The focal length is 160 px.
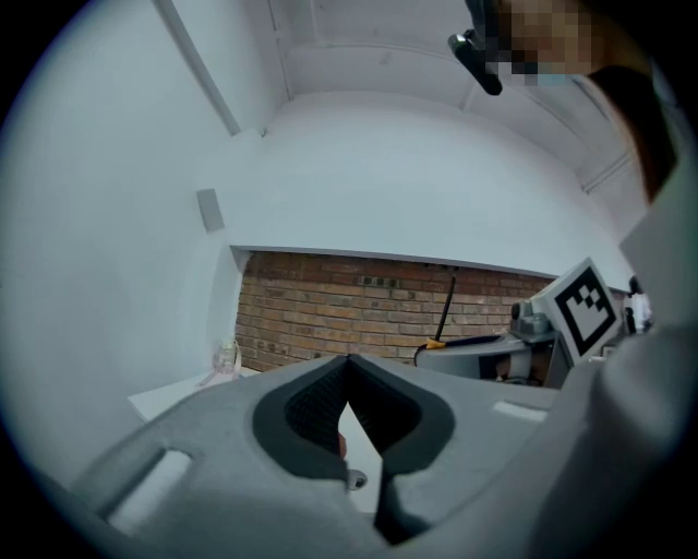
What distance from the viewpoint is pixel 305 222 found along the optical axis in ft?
2.54

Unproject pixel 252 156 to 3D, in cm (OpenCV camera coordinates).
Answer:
(-65.7, -82.5, 87.9)

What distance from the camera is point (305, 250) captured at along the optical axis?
2.577 ft

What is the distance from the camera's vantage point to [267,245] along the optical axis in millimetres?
759

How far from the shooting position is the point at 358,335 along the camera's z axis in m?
0.80

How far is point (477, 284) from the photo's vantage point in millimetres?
833

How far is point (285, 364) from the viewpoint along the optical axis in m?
0.78

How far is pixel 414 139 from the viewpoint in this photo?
34.45 inches

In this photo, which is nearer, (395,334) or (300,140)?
(395,334)

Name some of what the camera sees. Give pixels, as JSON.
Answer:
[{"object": "worktop", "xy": [176, 399]}]

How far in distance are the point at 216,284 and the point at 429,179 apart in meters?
1.28

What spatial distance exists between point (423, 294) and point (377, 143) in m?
0.97

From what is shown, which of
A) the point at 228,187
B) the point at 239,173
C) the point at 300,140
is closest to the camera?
the point at 228,187

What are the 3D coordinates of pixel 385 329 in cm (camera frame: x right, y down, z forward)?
(18.5, 26.2, 80.4)

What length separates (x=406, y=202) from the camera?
77.5cm

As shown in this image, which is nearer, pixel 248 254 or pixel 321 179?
pixel 321 179

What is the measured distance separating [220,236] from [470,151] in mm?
1713

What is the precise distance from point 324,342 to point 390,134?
1.36 meters
